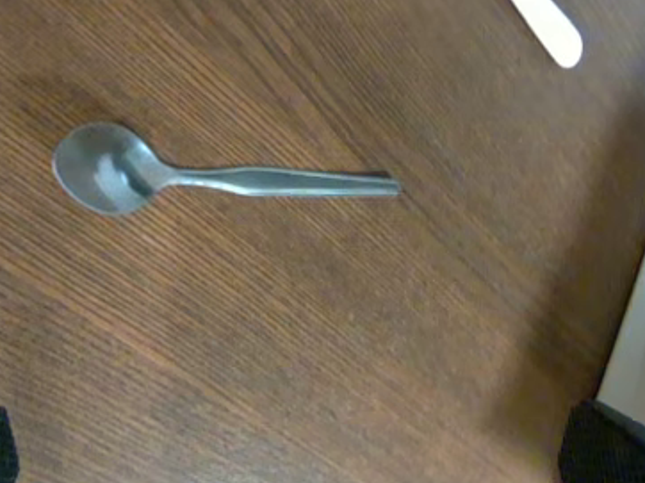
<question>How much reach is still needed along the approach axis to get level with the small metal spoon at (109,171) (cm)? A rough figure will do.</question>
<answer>10 centimeters</answer>
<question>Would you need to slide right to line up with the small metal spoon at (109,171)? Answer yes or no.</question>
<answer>no</answer>
